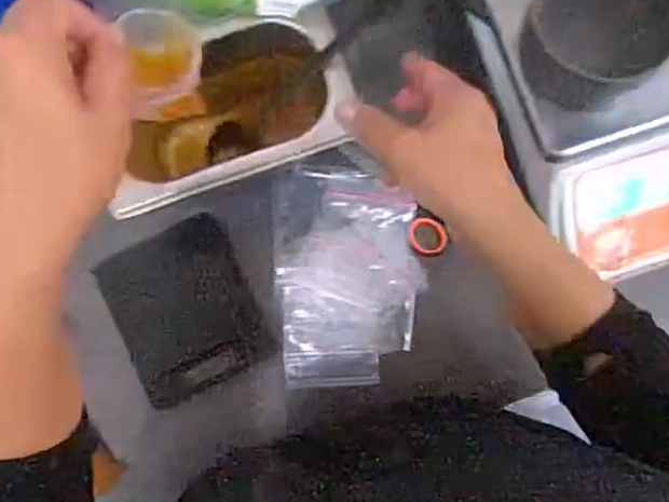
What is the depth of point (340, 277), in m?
0.526
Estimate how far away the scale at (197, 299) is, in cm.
52.3
